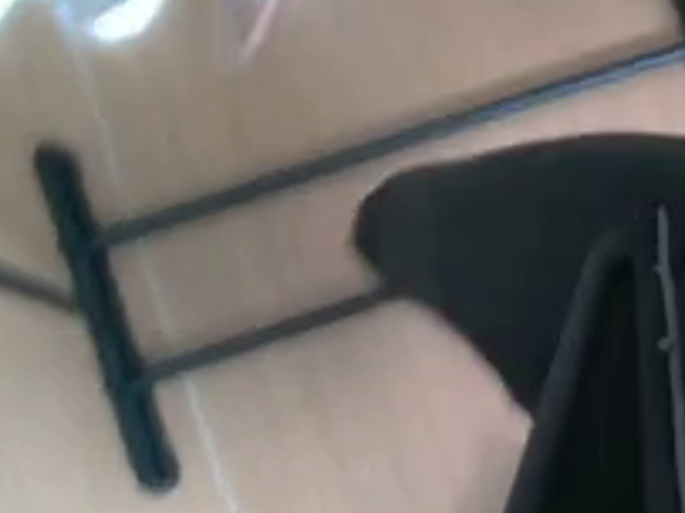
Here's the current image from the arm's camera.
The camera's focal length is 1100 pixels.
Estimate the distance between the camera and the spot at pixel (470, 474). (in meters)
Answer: 1.25 meters
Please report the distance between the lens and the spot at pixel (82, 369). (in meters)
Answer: 1.32 meters
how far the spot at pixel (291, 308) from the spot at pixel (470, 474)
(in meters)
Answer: 0.28 meters
